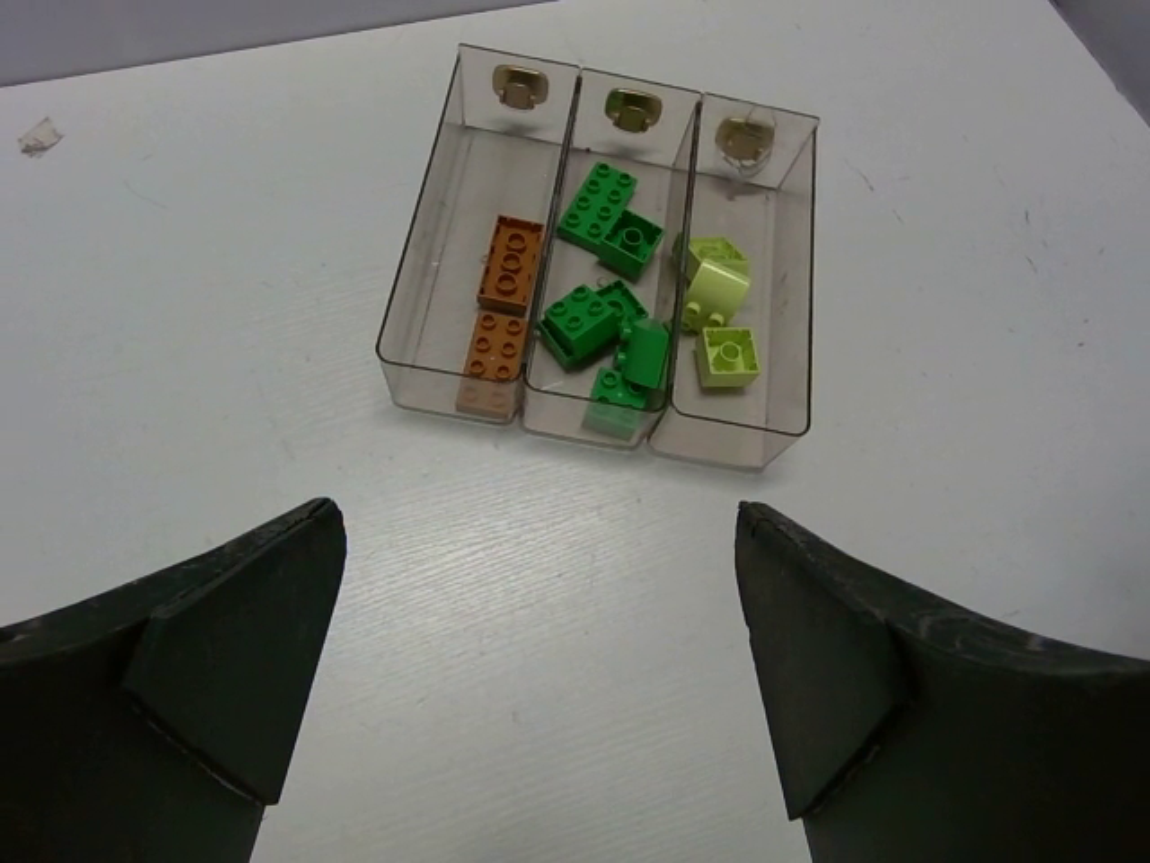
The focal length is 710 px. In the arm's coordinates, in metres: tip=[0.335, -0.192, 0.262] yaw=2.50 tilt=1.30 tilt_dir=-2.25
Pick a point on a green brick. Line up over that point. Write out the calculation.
Green brick: at (581, 324)
Spot straight below the gripper: (491, 657)
Gap right in the image ≈ 0.042 m
Gap up in the image ≈ 0.183 m
Image right, in the arm's axes = (cos(yaw), sin(yaw)) = (cos(2.50), sin(2.50)) = (-0.801, 0.598)
Image up, in the arm's axes = (-sin(yaw), cos(yaw)) = (-0.598, -0.801)
Move = gap right × image right + gap up × image up = 0.042 × (-0.801, 0.598) + 0.183 × (-0.598, -0.801) = (-0.143, -0.121) m
Target = tip + move = (0.335, -0.192) + (-0.143, -0.121) = (0.192, -0.313) m
Length of the move = √((-0.143)² + (-0.121)²) = 0.187 m
Lined up to begin with (within 0.02 m)? 0.187 ≥ 0.02, so no
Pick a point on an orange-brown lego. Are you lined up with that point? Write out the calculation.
Orange-brown lego: at (513, 256)
Spot straight below the gripper: (491, 657)
Gap right in the image ≈ 0.001 m
Gap up in the image ≈ 0.247 m
Image right, in the arm's axes = (cos(yaw), sin(yaw)) = (cos(2.50), sin(2.50)) = (-0.801, 0.598)
Image up, in the arm's axes = (-sin(yaw), cos(yaw)) = (-0.598, -0.801)
Move = gap right × image right + gap up × image up = 0.001 × (-0.801, 0.598) + 0.247 × (-0.598, -0.801) = (-0.149, -0.197) m
Target = tip + move = (0.335, -0.192) + (-0.149, -0.197) = (0.186, -0.389) m
Length of the move = √((-0.149)² + (-0.197)²) = 0.247 m
Lined up (within 0.02 m)? 0.247 ≥ 0.02, so no
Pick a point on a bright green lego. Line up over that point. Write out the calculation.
Bright green lego: at (725, 351)
Spot straight below the gripper: (491, 657)
Gap right in the image ≈ 0.136 m
Gap up in the image ≈ 0.184 m
Image right, in the arm's axes = (cos(yaw), sin(yaw)) = (cos(2.50), sin(2.50)) = (-0.801, 0.598)
Image up, in the arm's axes = (-sin(yaw), cos(yaw)) = (-0.598, -0.801)
Move = gap right × image right + gap up × image up = 0.136 × (-0.801, 0.598) + 0.184 × (-0.598, -0.801) = (-0.219, -0.066) m
Target = tip + move = (0.335, -0.192) + (-0.219, -0.066) = (0.116, -0.258) m
Length of the move = √((-0.219)² + (-0.066)²) = 0.229 m
Lined up to begin with (within 0.02 m)? 0.229 ≥ 0.02, so no
